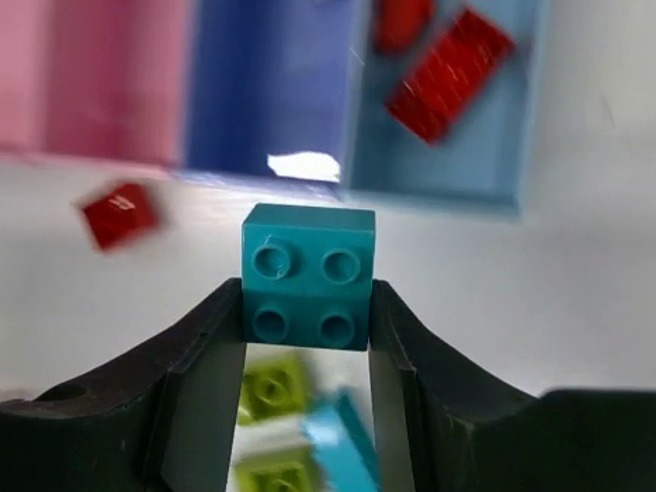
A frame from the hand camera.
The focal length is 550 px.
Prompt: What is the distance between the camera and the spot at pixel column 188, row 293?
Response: 32.7 cm

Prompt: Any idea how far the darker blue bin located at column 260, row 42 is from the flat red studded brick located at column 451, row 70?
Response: 10.7 cm

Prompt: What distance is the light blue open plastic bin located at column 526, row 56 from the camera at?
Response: 23.7 cm

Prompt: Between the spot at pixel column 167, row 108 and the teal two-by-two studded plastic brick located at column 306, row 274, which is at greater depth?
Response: the spot at pixel column 167, row 108

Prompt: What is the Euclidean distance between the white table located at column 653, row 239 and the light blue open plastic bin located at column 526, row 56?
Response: 11.9 cm

